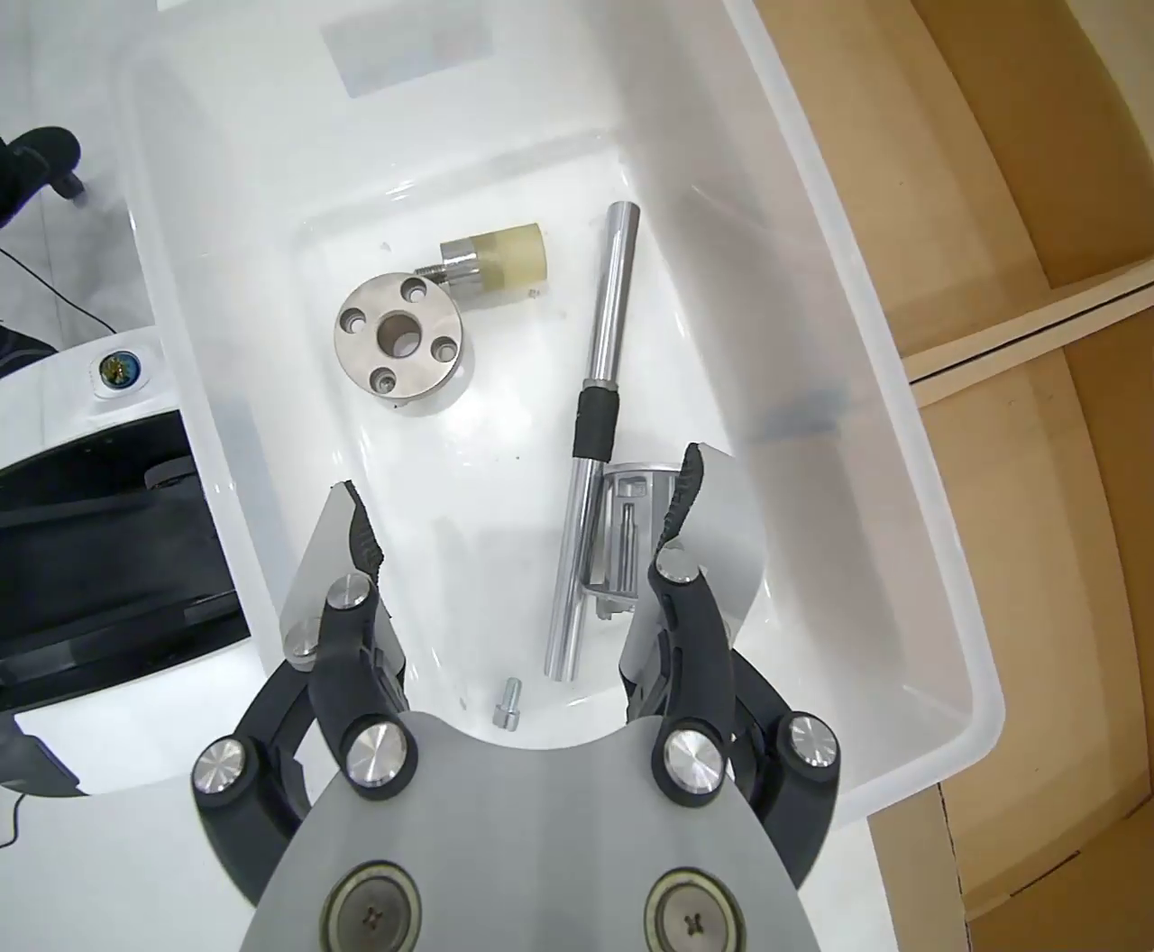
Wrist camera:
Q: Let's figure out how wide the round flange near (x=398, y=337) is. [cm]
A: 5.6 centimetres
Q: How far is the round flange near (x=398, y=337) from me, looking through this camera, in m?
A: 0.195 metres
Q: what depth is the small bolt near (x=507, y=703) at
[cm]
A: 20.7 centimetres
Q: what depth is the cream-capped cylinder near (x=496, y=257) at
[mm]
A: 194 millimetres
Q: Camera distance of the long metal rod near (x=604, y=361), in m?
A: 0.209 metres
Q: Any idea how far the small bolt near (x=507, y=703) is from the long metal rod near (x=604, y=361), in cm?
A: 17.2 centimetres
